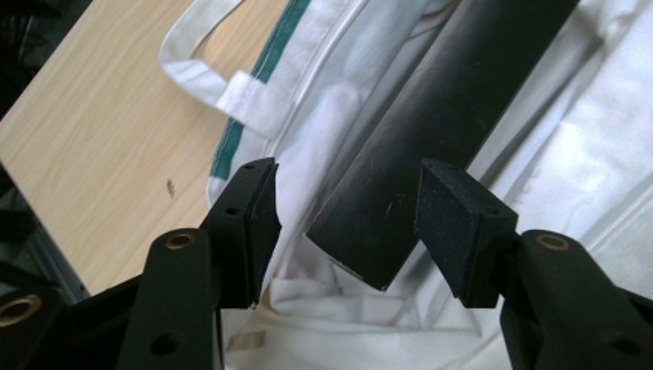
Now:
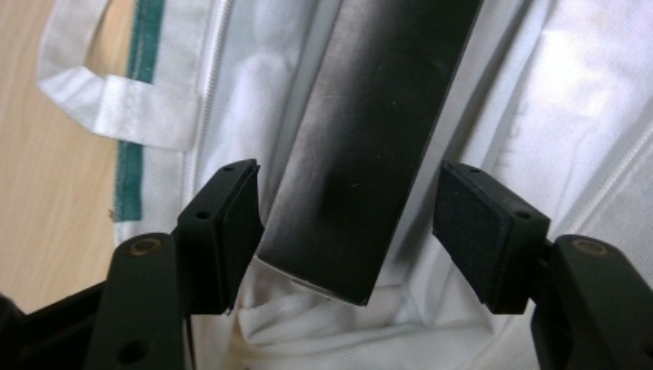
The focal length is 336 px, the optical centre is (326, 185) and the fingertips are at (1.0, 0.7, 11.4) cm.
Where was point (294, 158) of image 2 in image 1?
[355, 164]
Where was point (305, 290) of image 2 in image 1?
[330, 278]
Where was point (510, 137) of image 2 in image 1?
[522, 192]
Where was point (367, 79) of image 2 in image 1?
[425, 121]
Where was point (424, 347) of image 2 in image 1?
[420, 342]
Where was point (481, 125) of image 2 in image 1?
[500, 180]
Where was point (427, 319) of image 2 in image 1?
[426, 325]
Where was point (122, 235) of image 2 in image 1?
[211, 187]
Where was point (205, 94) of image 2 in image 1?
[297, 103]
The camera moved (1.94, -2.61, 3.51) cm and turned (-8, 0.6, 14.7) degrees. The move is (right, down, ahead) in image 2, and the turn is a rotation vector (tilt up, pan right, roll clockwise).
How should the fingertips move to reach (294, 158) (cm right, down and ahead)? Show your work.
Match in image 1: (355, 164)
Lens distortion: small
With the camera's turn undone = (355, 164) rotated by (8, -0.6, -14.7) degrees = (340, 110)
Parallax in y = 110 − 158 = -48 px
Pixels from centre = 110 − 185 = -75 px
Depth = (focal length × move down − pixels from centre × move ahead) / parallax = (336 × (-2.61) − (-75) × 3.51) / (-48) = (-876.96 − (-263.25)) / (-48) = -613.71 / (-48) = 12.8 cm
Right of the camera = (x − centre x) × depth / focal length = (294 − 326) × 12.8 / 336 = -1.2 cm
Down from the camera = (y − centre y) × depth / focal length = (158 − 185) × 12.8 / 336 = -1.0 cm
From the fingertips = (right, down, depth) − fingertips = (-1.2, -1.0, 12.8) − (1.0, 0.7, 11.4) = (-2.2, -1.7, 1.4) cm
Between the fingers? no
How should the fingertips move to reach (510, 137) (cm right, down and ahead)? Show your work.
Match in image 1: (522, 192)
Lens distortion: small
With the camera's turn undone = (522, 192) rotated by (8, -0.6, -14.7) degrees = (510, 95)
Parallax in y = 95 − 137 = -42 px
Pixels from centre = 95 − 185 = -90 px
Depth = (focal length × move down − pixels from centre × move ahead) / parallax = (336 × (-2.61) − (-90) × 3.51) / (-42) = (-876.96 − (-315.9)) / (-42) = -561.06 / (-42) = 13.4 cm
Right of the camera = (x − centre x) × depth / focal length = (510 − 326) × 13.4 / 336 = 7.3 cm
Down from the camera = (y − centre y) × depth / focal length = (137 − 185) × 13.4 / 336 = -1.9 cm
From the fingertips = (right, down, depth) − fingertips = (7.3, -1.9, 13.4) − (1.0, 0.7, 11.4) = (6.3, -2.6, 2.0) cm
Between the fingers? no
